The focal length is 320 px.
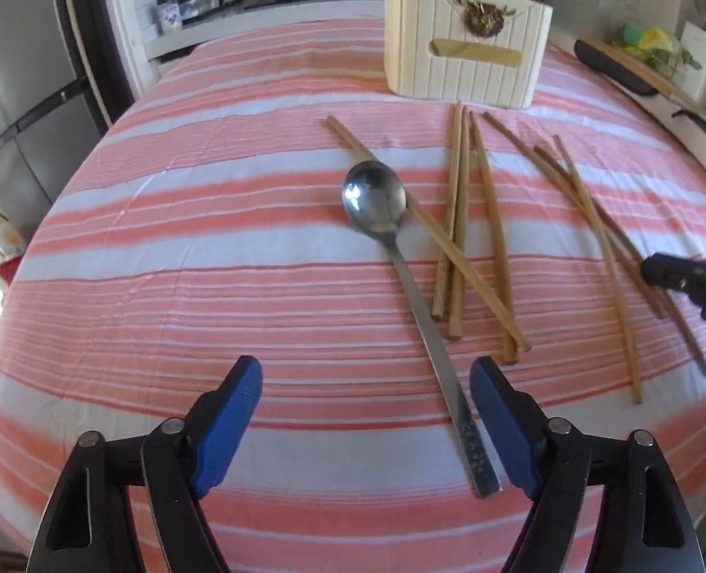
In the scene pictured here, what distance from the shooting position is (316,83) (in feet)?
0.982

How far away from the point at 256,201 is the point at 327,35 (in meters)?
0.469

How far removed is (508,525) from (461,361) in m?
0.076

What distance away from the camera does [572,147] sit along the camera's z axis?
9.21 inches

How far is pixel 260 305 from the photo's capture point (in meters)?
0.152

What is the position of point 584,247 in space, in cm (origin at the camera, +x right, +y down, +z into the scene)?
(14.7, -2.3, 16.5)

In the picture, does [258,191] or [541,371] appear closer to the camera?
[541,371]

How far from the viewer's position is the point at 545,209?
183mm

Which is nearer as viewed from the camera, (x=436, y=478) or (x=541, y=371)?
(x=436, y=478)

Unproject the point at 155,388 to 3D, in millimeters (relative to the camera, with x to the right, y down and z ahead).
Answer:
(-94, 49, 127)

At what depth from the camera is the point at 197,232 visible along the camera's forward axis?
0.597ft

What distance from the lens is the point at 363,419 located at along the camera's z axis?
12.0 cm

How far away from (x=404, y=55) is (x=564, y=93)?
258 millimetres

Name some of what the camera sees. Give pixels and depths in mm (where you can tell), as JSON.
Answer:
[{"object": "wooden chopstick", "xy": [422, 218], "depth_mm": 175}, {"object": "fridge", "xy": [12, 103]}, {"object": "rolled mat", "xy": [622, 69]}, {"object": "metal spoon", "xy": [375, 202], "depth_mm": 169}, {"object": "white ribbed utensil holder", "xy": [463, 52], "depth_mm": 227}]

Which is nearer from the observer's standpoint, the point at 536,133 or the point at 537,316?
the point at 537,316

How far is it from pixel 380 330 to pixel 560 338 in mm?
90

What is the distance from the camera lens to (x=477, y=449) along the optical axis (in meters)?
0.109

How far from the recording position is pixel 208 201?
19.8 centimetres
